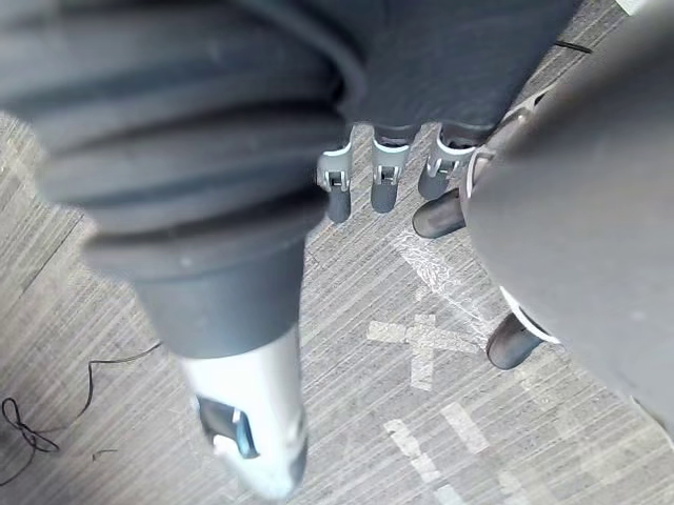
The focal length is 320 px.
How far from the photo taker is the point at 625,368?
91mm

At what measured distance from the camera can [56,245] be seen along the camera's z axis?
78.8 centimetres

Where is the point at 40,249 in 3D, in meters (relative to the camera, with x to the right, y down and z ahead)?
(-0.726, -0.038, 0.802)

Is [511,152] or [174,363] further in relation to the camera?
[174,363]

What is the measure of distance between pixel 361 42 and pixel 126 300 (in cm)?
87.2

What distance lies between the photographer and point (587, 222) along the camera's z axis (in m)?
0.088

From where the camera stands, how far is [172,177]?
0.045 meters

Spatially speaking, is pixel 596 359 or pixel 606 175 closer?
pixel 606 175

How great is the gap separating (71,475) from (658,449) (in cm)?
142.8

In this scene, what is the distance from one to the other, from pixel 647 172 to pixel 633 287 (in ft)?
0.091

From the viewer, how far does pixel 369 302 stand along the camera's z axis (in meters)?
0.645

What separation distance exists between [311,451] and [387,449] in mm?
174

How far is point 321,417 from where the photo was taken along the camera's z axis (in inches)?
28.10

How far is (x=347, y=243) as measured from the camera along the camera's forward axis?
0.633 meters

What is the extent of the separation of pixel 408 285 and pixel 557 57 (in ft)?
1.478

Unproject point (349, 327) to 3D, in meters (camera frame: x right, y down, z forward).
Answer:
(0.042, 0.130, 0.663)

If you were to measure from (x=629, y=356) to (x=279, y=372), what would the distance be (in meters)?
0.096

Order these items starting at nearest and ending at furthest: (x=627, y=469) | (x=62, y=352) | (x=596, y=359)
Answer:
1. (x=596, y=359)
2. (x=627, y=469)
3. (x=62, y=352)

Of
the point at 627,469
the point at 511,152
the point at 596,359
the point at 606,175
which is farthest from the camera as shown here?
the point at 627,469

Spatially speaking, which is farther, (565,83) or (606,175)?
(565,83)

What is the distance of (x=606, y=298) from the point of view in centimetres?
8.8

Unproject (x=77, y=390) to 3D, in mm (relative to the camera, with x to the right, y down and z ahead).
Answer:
(-675, 338, 856)

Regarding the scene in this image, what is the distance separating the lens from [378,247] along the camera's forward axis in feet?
2.038
